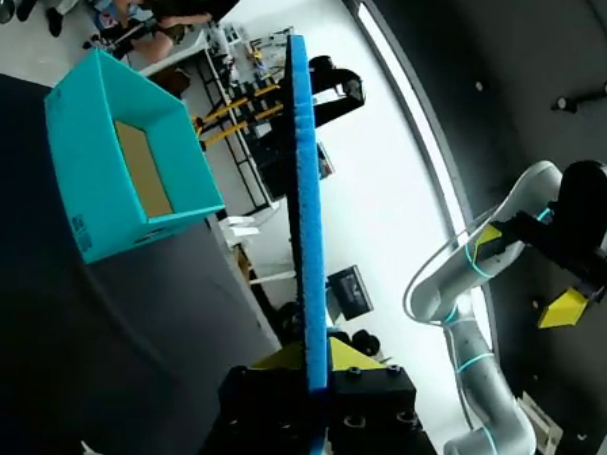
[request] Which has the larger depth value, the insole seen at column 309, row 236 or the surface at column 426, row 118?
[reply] The surface at column 426, row 118
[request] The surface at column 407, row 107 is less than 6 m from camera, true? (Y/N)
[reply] Y
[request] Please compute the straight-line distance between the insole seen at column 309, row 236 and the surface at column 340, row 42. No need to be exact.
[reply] 3.7 m
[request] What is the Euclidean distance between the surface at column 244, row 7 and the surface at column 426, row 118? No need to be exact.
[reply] 2.5 m
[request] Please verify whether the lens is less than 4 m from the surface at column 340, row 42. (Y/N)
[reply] Y
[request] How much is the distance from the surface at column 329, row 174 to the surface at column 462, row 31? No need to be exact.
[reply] 2.2 m
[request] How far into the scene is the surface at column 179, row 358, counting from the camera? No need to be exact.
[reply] 0.5 m
